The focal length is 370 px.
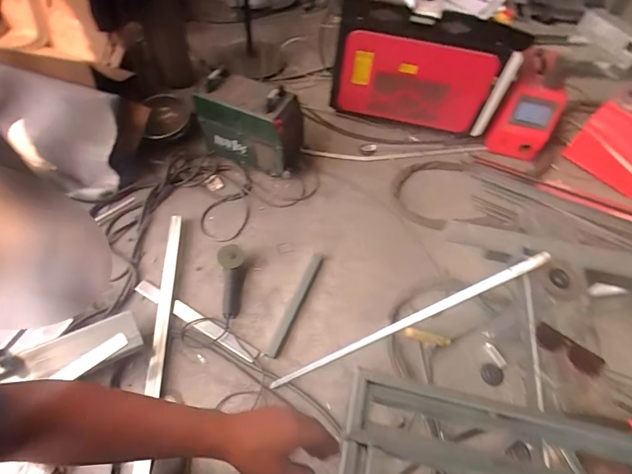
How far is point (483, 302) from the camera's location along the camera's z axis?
1652mm

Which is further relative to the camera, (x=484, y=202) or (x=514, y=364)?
(x=484, y=202)

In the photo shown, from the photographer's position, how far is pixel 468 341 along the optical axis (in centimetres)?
154.5

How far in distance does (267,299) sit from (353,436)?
1.044 m

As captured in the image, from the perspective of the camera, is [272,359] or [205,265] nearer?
[272,359]

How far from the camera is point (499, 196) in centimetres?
180.8

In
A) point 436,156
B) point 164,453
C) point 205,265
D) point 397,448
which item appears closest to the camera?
point 164,453

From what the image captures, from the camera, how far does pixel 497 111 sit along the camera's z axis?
211.8 centimetres

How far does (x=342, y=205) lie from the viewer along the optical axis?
2.021 metres

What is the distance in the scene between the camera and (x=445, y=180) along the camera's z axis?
194.8cm

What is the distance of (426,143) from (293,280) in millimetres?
1207

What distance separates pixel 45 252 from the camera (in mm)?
1930

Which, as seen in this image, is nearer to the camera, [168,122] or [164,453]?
[164,453]

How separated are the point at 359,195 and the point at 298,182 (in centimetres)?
34.8

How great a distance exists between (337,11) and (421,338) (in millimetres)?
2174

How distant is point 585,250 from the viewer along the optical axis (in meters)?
0.941

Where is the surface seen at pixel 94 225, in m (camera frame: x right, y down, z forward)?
(-1.161, -0.060, 1.926)

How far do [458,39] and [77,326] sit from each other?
7.037ft

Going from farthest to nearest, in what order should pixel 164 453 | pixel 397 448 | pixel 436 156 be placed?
pixel 436 156 > pixel 397 448 > pixel 164 453

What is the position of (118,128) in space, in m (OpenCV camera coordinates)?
(-1.005, -0.553, 1.871)

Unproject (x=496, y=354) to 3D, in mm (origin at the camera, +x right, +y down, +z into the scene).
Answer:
(743, 482, 1513)

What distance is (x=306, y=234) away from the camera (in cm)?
187.1

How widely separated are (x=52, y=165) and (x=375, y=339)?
1971mm
